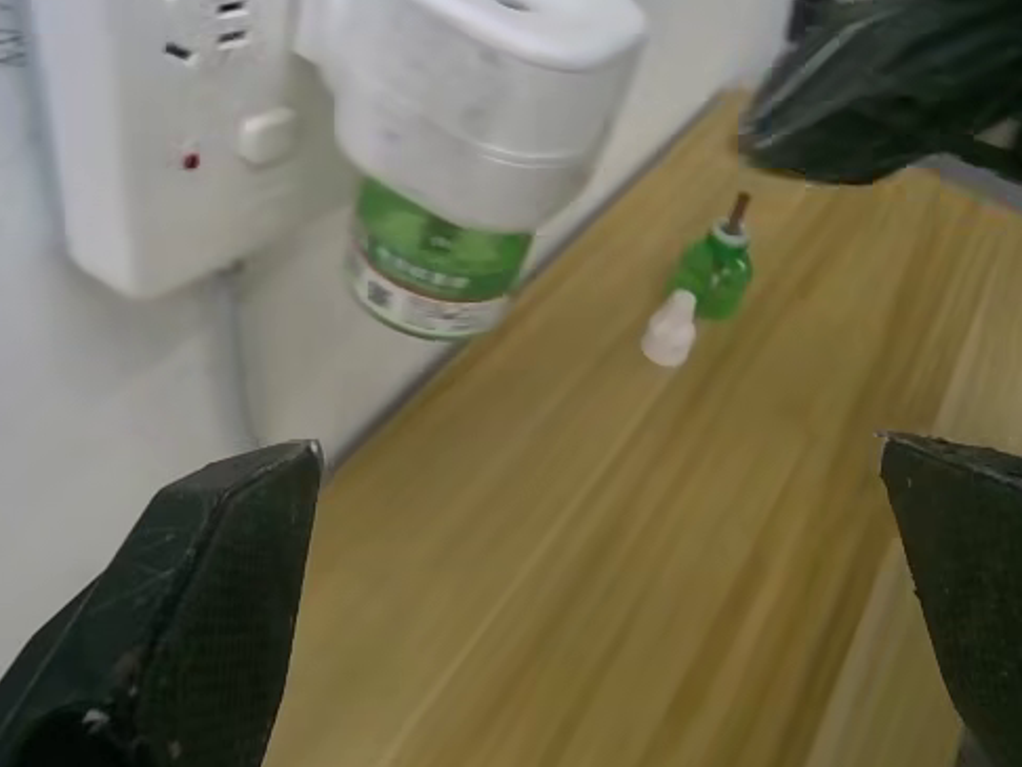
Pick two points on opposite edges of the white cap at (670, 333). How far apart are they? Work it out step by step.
True span ~ 4.2 cm
Opposite edges: (656, 362), (691, 292)
Span in pixels = sqrt((691 - 656)**2 + (362 - 292)**2) = 78 px
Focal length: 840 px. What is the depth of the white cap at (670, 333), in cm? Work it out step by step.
Depth = focal length * true span / span in pixels = 840 * 4.2 / 78 = 45.2 cm
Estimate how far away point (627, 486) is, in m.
0.402
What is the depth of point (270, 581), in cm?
8.4
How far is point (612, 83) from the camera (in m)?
0.163
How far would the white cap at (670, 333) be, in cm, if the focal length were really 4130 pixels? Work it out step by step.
Depth = focal length * true span / span in pixels = 4130 * 4.2 / 78 = 222.4 cm
